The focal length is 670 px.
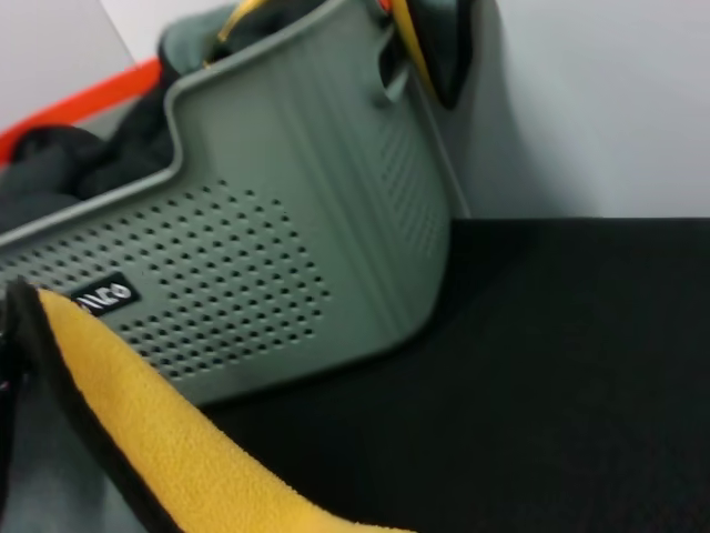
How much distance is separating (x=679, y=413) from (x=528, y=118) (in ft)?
0.89

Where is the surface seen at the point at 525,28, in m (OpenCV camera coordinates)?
(0.113, -0.167, 0.470)

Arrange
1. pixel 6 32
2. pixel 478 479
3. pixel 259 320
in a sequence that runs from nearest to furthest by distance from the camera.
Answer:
1. pixel 478 479
2. pixel 259 320
3. pixel 6 32

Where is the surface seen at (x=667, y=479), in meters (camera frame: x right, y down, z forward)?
(0.126, 0.087, 0.280)

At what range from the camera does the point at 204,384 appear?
421mm

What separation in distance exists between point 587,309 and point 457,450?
120 mm

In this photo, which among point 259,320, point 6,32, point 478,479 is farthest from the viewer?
point 6,32

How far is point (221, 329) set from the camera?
0.40 meters

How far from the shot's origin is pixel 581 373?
13.74 inches

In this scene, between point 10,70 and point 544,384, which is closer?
point 544,384

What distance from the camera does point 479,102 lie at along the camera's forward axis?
52.6 centimetres

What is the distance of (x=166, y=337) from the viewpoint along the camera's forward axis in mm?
398

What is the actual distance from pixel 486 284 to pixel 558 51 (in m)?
0.17

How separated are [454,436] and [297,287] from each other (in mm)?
121

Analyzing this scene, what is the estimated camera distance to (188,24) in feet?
1.69

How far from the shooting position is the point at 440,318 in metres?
0.43

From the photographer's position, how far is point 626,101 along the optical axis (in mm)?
454

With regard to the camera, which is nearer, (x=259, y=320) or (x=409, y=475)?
(x=409, y=475)

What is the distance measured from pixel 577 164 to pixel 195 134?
0.989ft

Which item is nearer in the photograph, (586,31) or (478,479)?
(478,479)

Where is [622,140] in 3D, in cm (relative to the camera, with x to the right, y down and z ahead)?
(18.2, -8.9, 47.3)

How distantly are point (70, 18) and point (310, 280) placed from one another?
55.3 centimetres

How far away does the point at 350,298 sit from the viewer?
0.39 meters
